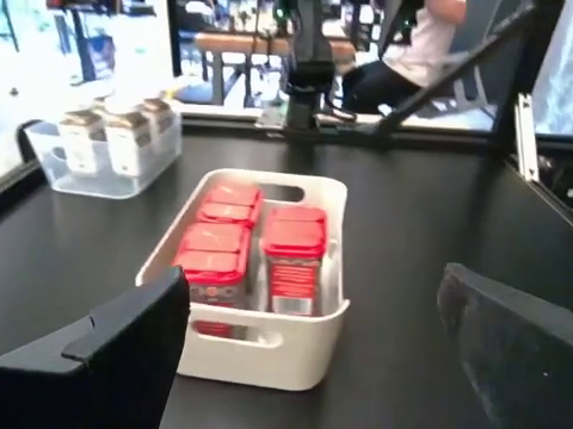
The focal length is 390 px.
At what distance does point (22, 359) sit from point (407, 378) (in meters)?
0.285

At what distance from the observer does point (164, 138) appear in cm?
56.7

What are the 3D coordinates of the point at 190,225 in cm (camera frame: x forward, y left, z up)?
(32.9, 8.2, -1.0)

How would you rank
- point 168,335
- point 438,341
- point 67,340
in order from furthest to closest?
point 438,341, point 168,335, point 67,340

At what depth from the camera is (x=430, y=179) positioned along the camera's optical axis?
0.603 m

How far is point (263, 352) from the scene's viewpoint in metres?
0.250

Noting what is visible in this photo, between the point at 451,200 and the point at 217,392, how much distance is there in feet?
1.364

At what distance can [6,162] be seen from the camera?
2429mm

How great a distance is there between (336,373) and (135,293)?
0.241m

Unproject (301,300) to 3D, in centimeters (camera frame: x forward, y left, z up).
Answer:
(30.2, -1.2, -6.8)

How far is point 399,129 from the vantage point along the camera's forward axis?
0.740 metres

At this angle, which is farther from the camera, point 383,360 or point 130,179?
point 130,179

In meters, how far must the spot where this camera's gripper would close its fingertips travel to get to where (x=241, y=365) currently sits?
0.178

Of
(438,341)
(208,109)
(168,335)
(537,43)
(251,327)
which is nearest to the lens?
(168,335)

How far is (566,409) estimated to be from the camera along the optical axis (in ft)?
0.213

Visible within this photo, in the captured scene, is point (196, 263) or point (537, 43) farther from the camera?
point (537, 43)

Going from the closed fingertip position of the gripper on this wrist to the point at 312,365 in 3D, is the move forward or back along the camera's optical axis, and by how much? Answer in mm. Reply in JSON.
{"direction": "forward", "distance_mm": 147}

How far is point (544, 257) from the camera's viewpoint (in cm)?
43.5

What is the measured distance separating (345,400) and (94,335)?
9.70 inches

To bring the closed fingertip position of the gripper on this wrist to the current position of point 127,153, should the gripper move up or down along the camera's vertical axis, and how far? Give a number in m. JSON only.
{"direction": "up", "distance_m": 0.098}

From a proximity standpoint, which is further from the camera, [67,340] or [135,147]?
[135,147]

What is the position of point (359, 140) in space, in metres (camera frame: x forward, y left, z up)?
(0.715, -0.135, 0.137)

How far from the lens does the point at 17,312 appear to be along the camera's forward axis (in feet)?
1.077

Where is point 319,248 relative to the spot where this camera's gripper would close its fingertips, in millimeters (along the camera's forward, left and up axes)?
(184, -17, -6)

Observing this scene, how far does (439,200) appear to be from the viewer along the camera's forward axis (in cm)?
54.1

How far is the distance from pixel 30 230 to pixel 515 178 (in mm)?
690

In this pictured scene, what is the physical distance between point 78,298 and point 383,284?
289 millimetres
